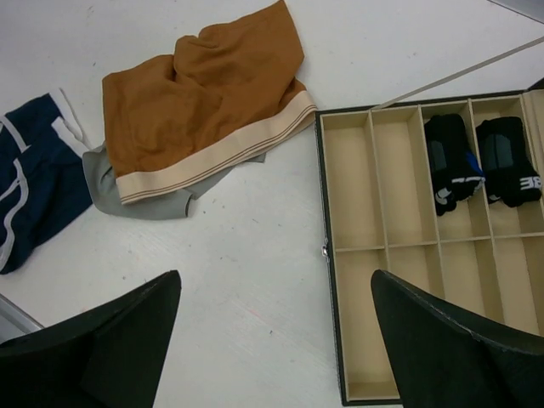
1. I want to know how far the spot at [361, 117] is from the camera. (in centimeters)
About 41 centimeters
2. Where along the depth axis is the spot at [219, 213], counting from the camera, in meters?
About 0.45 meters
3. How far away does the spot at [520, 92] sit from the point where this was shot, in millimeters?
About 383 millimeters
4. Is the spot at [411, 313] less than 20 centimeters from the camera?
Yes
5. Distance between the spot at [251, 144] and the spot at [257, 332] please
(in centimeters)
About 24 centimeters
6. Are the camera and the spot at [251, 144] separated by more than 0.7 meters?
No
